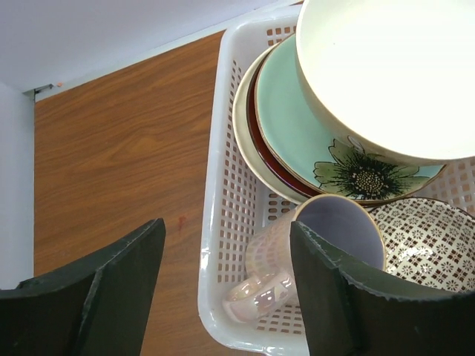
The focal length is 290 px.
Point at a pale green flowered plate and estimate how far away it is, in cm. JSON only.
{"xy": [323, 163], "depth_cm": 27.7}
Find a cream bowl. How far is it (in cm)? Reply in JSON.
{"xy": [387, 66], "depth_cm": 24.9}
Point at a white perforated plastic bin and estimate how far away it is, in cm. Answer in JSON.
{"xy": [240, 204], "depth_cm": 31.6}
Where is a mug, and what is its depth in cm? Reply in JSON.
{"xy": [337, 218], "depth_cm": 24.8}
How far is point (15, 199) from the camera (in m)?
0.456
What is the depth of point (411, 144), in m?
0.222
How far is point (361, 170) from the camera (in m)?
0.274
